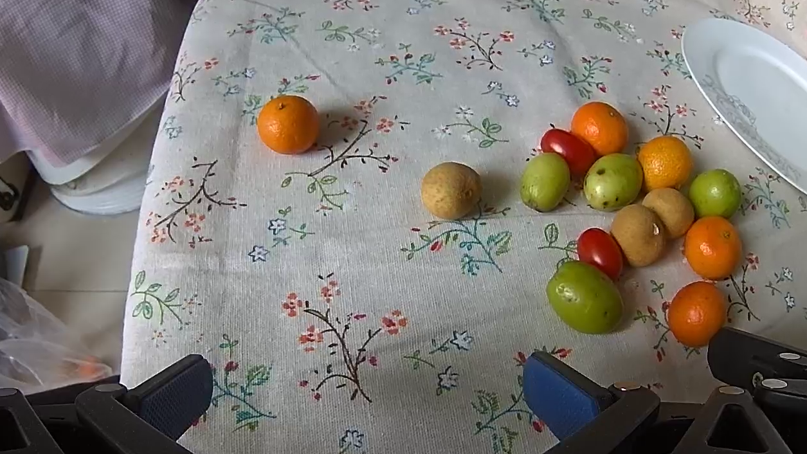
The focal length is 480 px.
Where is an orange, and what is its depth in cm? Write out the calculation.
Pixel: (288, 121)
Endpoints: (256, 124), (319, 124)
Span in the image = 319 - 256 = 63 px
Real span ≈ 3.3 cm
Distance from the camera = focal length · real span / span in the image = 480 · 3.3 / 63 = 25.1 cm
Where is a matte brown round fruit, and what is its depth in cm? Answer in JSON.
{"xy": [638, 229], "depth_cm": 19.6}
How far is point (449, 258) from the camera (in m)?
0.220
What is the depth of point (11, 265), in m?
0.601
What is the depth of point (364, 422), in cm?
18.3
